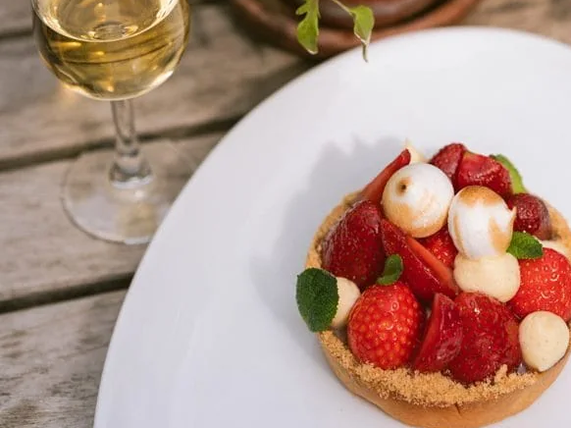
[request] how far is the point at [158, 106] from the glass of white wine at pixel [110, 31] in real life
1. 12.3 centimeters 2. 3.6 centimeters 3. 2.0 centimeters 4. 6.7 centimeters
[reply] 1. 12.3 centimeters
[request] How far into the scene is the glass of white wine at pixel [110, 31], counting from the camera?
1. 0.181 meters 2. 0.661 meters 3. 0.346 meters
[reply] 2. 0.661 meters
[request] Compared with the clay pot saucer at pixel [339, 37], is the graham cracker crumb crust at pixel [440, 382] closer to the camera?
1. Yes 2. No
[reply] 1. Yes
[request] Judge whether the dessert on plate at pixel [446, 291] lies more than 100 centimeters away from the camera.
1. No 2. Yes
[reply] 1. No
